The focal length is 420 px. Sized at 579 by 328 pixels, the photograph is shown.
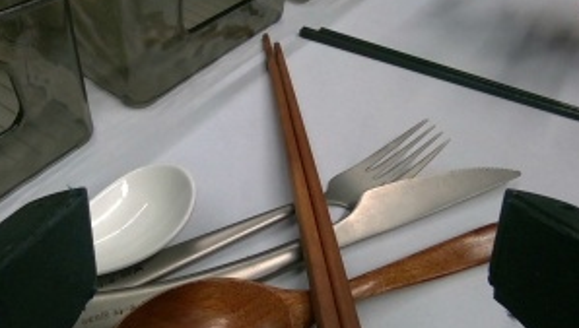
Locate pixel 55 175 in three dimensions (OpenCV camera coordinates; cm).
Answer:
(-10.7, 0.5, 18.5)

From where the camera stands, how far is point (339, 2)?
354 millimetres

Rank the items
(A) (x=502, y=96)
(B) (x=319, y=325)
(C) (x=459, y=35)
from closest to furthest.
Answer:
(B) (x=319, y=325)
(A) (x=502, y=96)
(C) (x=459, y=35)

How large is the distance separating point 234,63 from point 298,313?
0.561 feet

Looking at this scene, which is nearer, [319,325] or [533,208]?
[533,208]

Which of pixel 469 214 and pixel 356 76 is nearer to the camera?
pixel 469 214

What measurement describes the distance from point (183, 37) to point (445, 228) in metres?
0.165

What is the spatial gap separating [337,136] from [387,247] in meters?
0.072

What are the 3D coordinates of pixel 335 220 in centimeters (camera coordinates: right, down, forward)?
(2.1, 2.6, 19.8)

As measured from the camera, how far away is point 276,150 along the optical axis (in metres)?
0.222

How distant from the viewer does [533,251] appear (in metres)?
0.081

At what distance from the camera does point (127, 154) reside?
20.1 centimetres

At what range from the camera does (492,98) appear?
294 millimetres

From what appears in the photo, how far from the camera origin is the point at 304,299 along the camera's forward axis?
15.5 centimetres

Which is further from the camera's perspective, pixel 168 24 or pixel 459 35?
pixel 459 35

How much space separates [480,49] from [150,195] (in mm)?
283

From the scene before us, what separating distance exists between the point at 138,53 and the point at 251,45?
9.8 centimetres

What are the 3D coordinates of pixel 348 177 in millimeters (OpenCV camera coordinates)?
(29, 7, 215)

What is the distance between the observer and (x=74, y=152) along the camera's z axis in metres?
0.196

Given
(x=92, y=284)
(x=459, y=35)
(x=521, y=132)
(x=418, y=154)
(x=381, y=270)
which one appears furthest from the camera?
(x=459, y=35)

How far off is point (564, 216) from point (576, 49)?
35.8 cm

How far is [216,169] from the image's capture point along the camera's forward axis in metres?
0.205

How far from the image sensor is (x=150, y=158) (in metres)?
0.202
